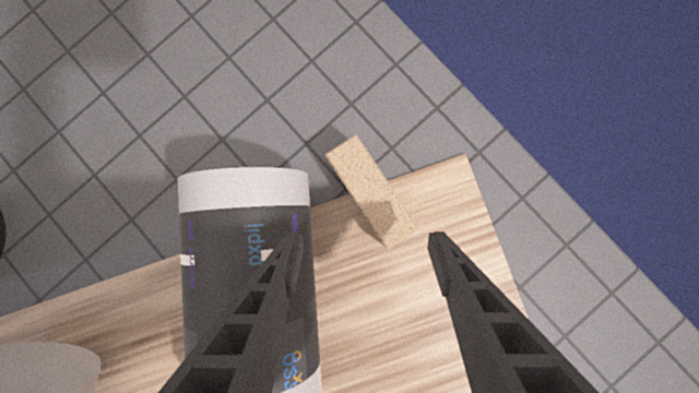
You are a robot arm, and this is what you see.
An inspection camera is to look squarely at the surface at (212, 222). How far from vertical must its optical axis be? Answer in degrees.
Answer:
9 degrees.
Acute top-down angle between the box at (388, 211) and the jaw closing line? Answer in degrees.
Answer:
58 degrees.
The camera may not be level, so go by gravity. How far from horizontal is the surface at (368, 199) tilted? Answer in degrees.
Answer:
0 degrees.
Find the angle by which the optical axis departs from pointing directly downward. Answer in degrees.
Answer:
4 degrees.
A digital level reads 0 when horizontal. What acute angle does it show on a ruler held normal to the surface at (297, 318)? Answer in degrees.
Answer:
35 degrees.
